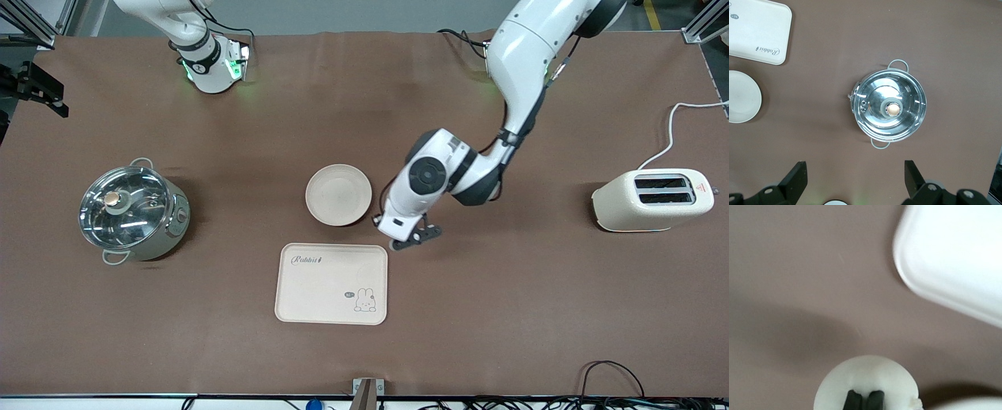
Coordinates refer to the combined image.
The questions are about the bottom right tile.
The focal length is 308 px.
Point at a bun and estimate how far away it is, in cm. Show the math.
Location: (864, 384)
Opposite edges: (818, 389), (917, 389)
Apparent span = 917 - 818 = 99 px
Real span ~ 5.6 cm
Depth = focal length * real span / apparent span = 308 * 5.6 / 99 = 17.4 cm
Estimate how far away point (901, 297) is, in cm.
23.8
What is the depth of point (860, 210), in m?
0.218
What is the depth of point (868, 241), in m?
0.224
